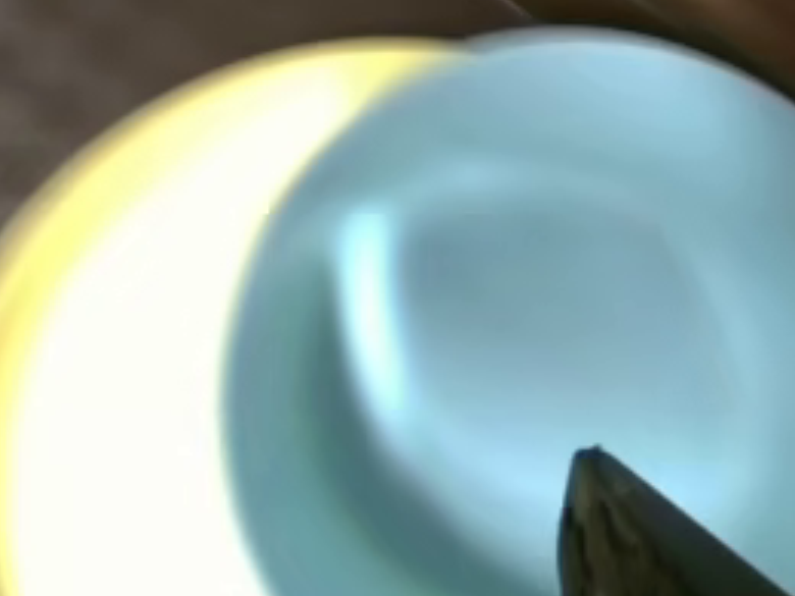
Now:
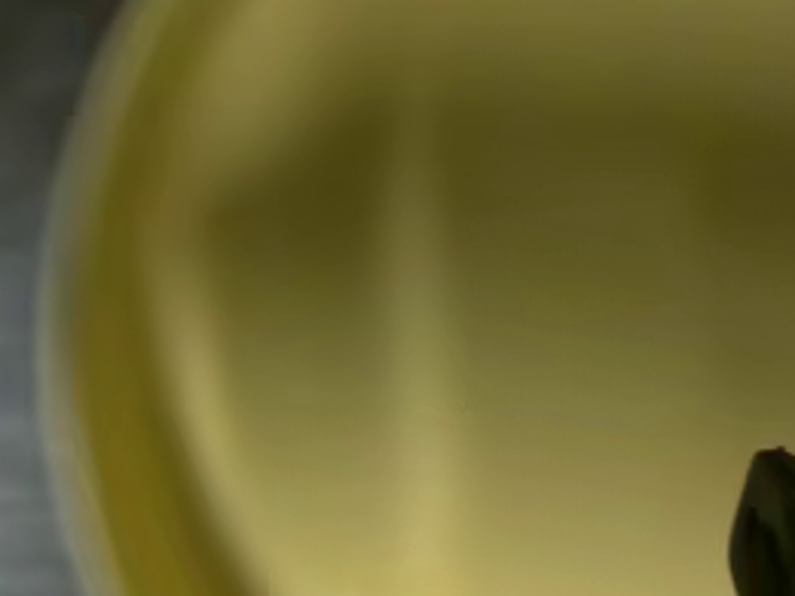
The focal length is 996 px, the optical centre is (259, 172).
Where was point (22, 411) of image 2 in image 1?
out of view
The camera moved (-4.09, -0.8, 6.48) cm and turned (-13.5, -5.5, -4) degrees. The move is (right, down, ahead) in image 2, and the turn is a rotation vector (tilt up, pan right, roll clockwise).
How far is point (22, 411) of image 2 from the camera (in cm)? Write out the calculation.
Match in image 1: out of view, so can't triangulate
Estimated depth: about 15.5 cm
